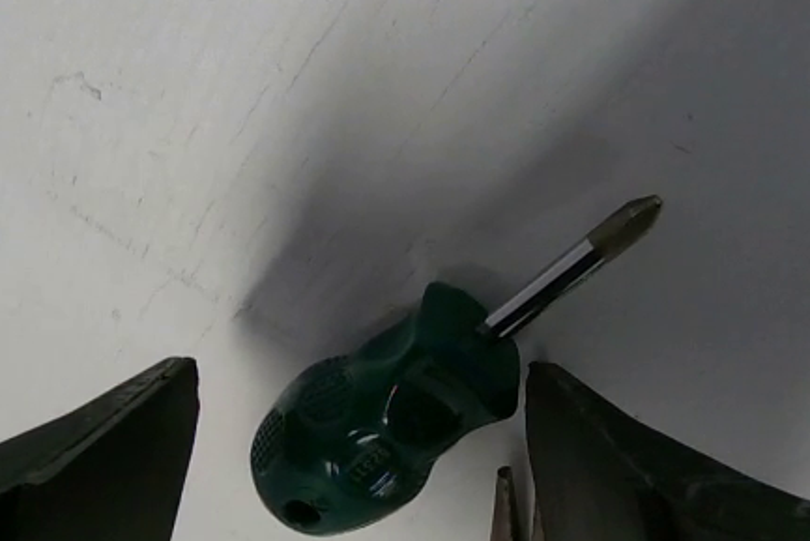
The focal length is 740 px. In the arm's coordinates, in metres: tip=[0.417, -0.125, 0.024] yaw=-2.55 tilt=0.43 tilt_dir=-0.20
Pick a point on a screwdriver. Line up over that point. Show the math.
Screwdriver: pixel (350, 442)
Going straight down, the gripper lands at: (358, 377)
Gap right in the picture ≈ 0.004 m
Gap up in the picture ≈ -0.001 m
Picture right, in the arm's axes = (cos(yaw), sin(yaw)) = (cos(-2.55), sin(-2.55)) = (-0.830, -0.558)
Picture up, in the arm's axes = (-sin(yaw), cos(yaw)) = (0.558, -0.830)
Move = gap right × picture right + gap up × picture up = 0.004 × (-0.830, -0.558) + (-0.001) × (0.558, -0.830) = (-0.004, -0.001) m
Target = tip + move = (0.417, -0.125) + (-0.004, -0.001) = (0.413, -0.126) m
Length of the move = √((-0.004)² + (-0.001)²) = 0.004 m
Already lined up (within 0.02 m)? 0.004 < 0.02, so yes
